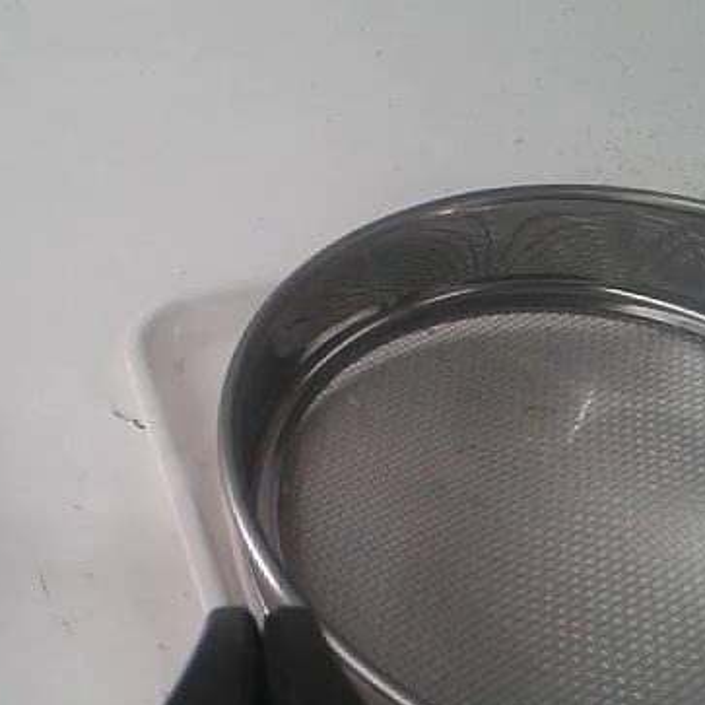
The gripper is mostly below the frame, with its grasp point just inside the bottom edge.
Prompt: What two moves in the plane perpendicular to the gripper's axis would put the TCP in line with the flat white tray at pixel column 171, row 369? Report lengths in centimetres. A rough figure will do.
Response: 3 centimeters left, 3 centimeters down

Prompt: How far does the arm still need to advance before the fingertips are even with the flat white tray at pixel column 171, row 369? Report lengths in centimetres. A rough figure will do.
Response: 22 centimeters

